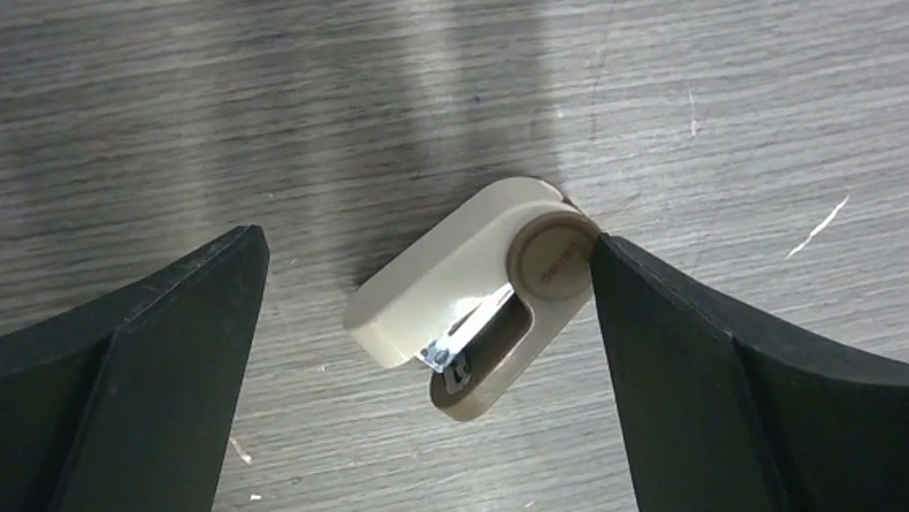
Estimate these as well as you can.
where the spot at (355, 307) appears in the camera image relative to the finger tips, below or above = below
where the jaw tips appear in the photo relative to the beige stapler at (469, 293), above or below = above
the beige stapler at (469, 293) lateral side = right
